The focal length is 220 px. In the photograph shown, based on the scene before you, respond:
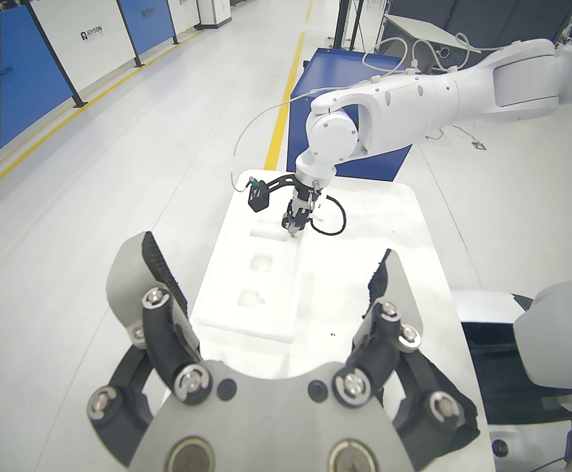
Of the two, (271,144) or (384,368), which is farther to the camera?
(271,144)

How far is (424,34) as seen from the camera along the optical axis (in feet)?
5.761

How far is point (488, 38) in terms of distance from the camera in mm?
2664

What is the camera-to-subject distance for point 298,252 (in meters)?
0.524

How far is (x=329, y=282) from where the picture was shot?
1.688ft

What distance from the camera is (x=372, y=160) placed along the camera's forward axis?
2.402 feet

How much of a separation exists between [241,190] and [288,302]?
40.3 centimetres

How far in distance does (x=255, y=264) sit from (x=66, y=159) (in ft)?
8.064

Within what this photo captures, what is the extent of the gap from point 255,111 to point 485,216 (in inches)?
90.07

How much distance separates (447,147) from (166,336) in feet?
8.998

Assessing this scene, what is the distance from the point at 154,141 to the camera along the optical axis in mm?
1986

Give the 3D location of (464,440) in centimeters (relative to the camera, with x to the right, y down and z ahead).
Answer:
(32.3, 33.8, 31.4)

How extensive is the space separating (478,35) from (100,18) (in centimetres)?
536.1

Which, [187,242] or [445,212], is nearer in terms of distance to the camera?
[187,242]

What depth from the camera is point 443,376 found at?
38.7 cm

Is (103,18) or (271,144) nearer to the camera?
(271,144)

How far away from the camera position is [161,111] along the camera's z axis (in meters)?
2.360

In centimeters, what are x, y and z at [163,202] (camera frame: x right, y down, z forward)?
(-79.4, -27.2, 152.6)

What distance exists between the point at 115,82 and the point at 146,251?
14.254 ft

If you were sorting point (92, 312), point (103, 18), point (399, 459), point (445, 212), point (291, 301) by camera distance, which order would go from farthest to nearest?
point (103, 18) → point (445, 212) → point (92, 312) → point (291, 301) → point (399, 459)

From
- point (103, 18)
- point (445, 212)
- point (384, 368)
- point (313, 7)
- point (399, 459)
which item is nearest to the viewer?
point (399, 459)

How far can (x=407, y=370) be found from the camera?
0.075 meters

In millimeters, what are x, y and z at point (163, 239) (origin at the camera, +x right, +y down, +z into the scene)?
(-696, -2, 1344)
